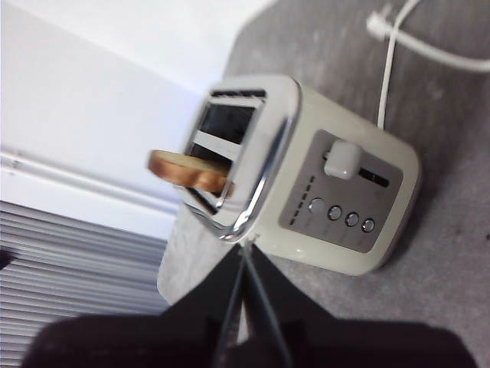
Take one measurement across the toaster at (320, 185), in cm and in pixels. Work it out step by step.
Actual size: about 26.4 cm
Edges: (190, 132), (406, 220)
Size in pixels = sqrt((406 - 190)^2 + (220 - 132)^2) = 233 px
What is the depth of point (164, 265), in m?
0.929
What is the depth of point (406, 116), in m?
0.386
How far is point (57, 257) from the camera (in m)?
1.348
